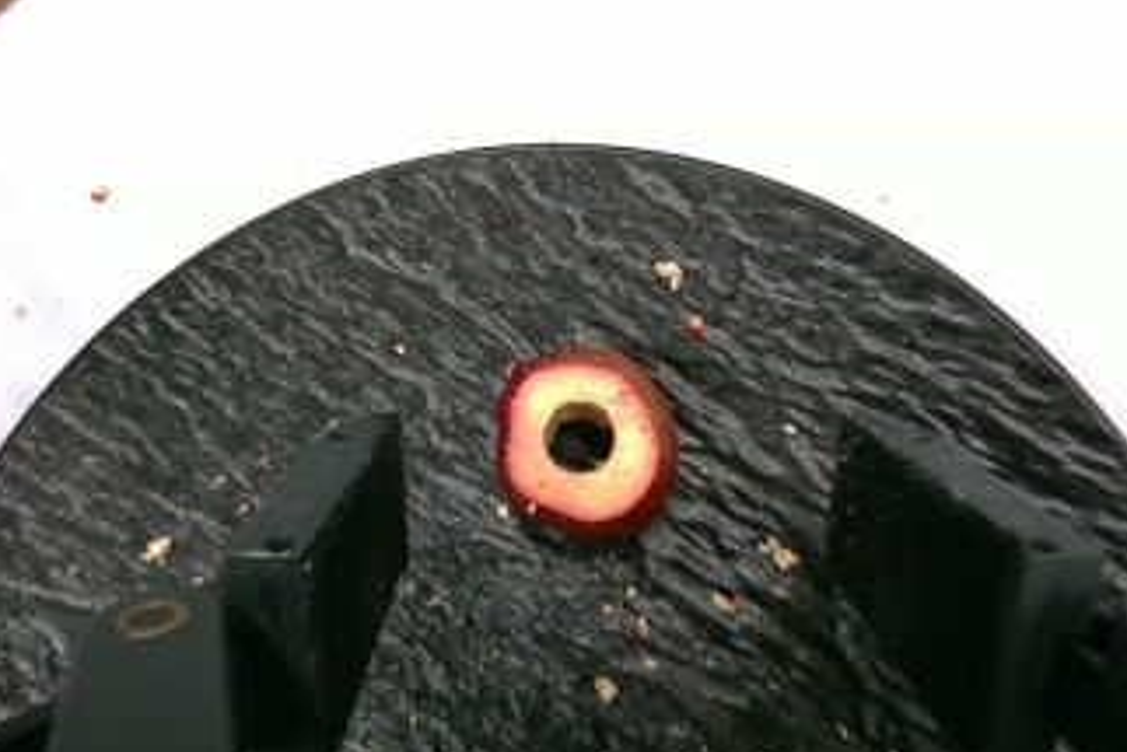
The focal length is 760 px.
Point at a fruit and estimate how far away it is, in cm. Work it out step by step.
Location: (586, 435)
Opposite edges: (588, 348), (588, 536)
Size in pixels = 536 - 348 = 188 px
Real size ~ 2.9 cm
Distance from the camera = focal length * real size / size in pixels = 760 * 2.9 / 188 = 11.7 cm
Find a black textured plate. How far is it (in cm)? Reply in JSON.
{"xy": [463, 260], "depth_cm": 13.9}
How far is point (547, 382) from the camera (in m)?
0.12
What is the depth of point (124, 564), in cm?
13.5
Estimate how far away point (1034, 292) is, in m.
0.14
